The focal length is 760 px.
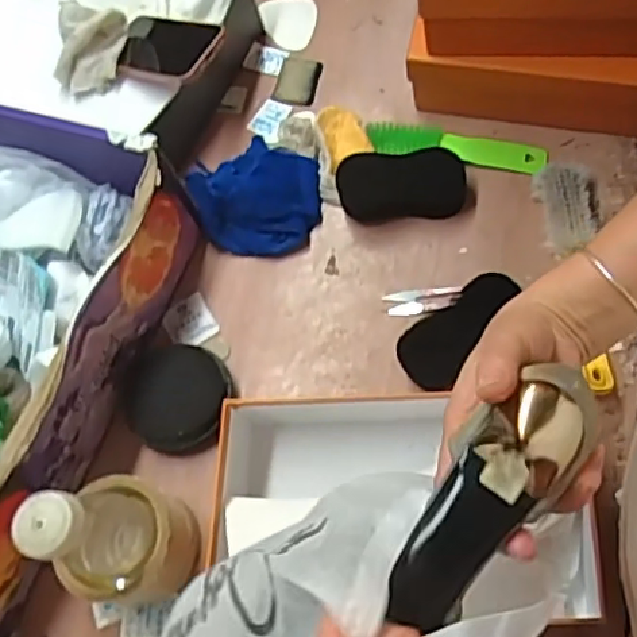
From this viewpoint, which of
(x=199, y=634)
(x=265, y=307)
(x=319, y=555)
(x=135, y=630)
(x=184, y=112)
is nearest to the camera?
(x=319, y=555)

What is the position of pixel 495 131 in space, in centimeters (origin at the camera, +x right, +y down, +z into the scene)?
(18.9, -20.0, 77.8)

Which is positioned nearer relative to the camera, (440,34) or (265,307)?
(440,34)

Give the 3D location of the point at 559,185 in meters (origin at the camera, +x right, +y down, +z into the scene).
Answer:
(0.235, -0.130, 0.706)

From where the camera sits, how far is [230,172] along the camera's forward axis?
758mm

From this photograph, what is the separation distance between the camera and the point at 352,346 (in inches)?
28.65

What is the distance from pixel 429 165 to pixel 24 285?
393 millimetres

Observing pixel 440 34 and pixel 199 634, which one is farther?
pixel 440 34

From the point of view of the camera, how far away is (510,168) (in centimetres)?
75.8

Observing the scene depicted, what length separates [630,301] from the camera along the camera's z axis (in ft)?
1.418

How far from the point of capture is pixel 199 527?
69.7 cm

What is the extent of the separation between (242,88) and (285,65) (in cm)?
5.5

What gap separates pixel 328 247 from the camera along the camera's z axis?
77.1 centimetres

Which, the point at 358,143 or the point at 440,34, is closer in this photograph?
the point at 440,34

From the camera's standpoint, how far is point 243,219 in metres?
0.762

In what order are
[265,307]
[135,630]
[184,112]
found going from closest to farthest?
1. [135,630]
2. [265,307]
3. [184,112]

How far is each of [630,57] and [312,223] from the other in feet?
1.163

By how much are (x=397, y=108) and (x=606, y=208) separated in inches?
10.09

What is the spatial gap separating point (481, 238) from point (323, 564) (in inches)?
18.13

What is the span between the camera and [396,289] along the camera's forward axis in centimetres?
73.8

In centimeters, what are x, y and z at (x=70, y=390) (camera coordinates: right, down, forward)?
(-19.3, 5.3, 65.1)

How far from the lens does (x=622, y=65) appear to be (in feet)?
2.235

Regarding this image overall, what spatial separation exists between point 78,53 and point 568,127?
508mm
